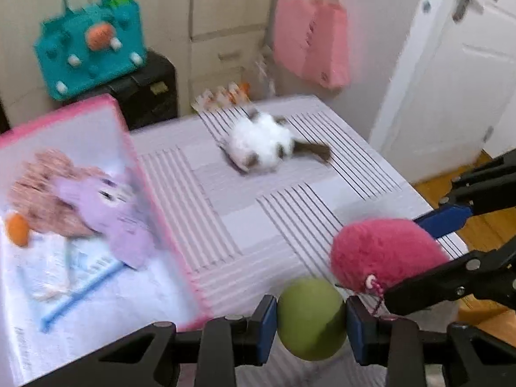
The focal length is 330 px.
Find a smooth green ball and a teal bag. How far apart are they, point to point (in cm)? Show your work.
Smooth green ball: pixel (310, 307), depth: about 13.4 cm
Teal bag: pixel (87, 47), depth: about 57.5 cm
Offset across the image: about 72.5 cm
Depth offset = 57.5 - 13.4 = 44.1 cm
Straight-line distance = sqrt(offset across the image^2 + depth offset^2) = sqrt(72.5^2 + 44.1^2) = 84.9 cm
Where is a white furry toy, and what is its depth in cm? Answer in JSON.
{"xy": [259, 141], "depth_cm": 36.9}
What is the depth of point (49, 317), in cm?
22.4
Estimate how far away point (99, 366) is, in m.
0.06
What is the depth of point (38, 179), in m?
0.23
